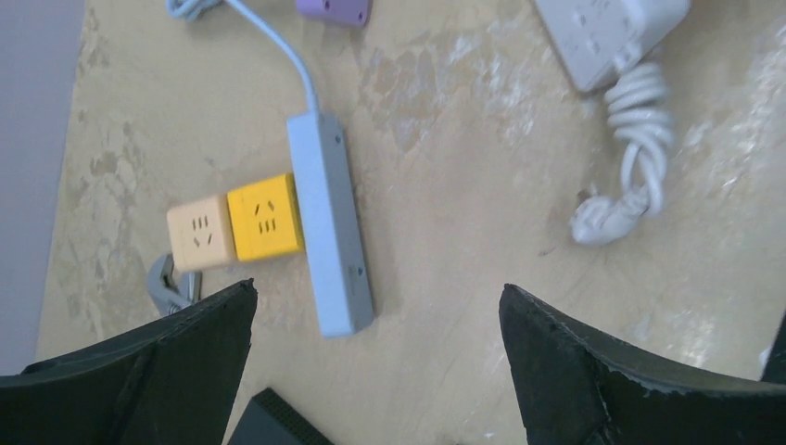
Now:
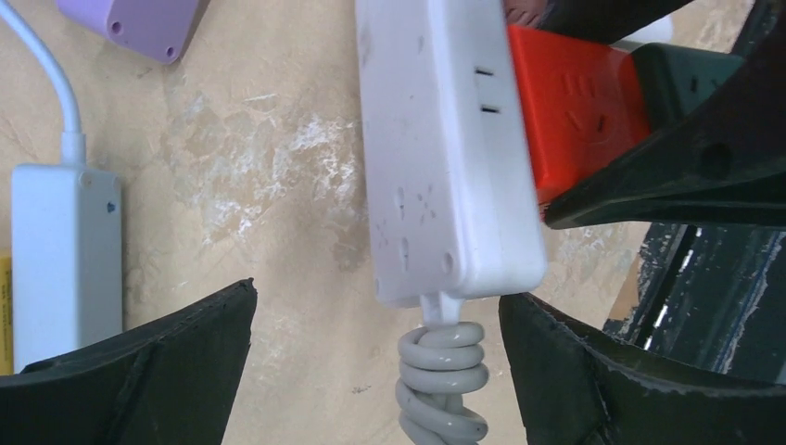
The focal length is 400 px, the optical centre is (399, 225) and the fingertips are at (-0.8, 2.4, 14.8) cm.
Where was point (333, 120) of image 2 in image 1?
[474, 30]
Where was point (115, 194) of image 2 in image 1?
[339, 130]
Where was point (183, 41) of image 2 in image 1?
[366, 8]
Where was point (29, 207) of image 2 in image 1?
[297, 141]
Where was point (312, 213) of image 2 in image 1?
[473, 110]
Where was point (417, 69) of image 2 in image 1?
out of view
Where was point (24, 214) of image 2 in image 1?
[295, 147]
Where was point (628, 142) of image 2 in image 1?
out of view
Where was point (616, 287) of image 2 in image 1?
out of view
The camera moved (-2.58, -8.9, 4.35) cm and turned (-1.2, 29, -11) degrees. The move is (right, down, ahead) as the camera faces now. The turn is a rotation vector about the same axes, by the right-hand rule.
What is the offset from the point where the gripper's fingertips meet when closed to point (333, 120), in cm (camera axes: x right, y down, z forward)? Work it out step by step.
Same point in image 1: (474, 30)
Lens distortion: small
With the camera's turn undone = (474, 30) rotated by (1.2, -29, 11) degrees = (306, 16)
Shift in y = 16 − 120 = -104 px
Pixels from centre = 16 − 225 = -209 px
Depth = (focal length × move down − pixels from centre × move ahead) ÷ shift = (400 × (-8.9) − (-209) × 4.35) ÷ (-104) = (-3560 − (-909.15)) ÷ (-104) = -2650.85 ÷ (-104) = 25.5 cm
Right of the camera = (x − centre x) × depth ÷ focal length = (333 − 399) × 25.5 ÷ 400 = -4.2 cm
Down from the camera = (y − centre y) × depth ÷ focal length = (120 − 225) × 25.5 ÷ 400 = -6.7 cm
From the fingertips = (right, down, depth) − fingertips = (-4.2, -6.7, 25.5) − (-0.8, 2.4, 14.8) = (-3.4, -9.1, 10.7) cm
Would closing now pinch that exact spot? no
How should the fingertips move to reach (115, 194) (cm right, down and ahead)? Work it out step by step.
Same point in image 1: (339, 130)
Lens distortion: small
With the camera's turn undone = (339, 130) rotated by (1.2, -29, 11) degrees = (120, 63)
Shift in y = 63 − 194 = -131 px
Pixels from centre = 63 − 225 = -162 px
Depth = (focal length × move down − pixels from centre × move ahead) ÷ shift = (400 × (-8.9) − (-162) × 4.35) ÷ (-131) = (-3560 − (-704.7)) ÷ (-131) = -2855.3 ÷ (-131) = 21.8 cm
Right of the camera ≈ -15.7 cm
Down from the camera ≈ -1.7 cm
From the fingertips = (right, down, depth) − fingertips = (-15.7, -1.7, 21.8) − (-0.8, 2.4, 14.8) = (-14.9, -4.1, 7.0) cm
Would closing now pinch that exact spot? no
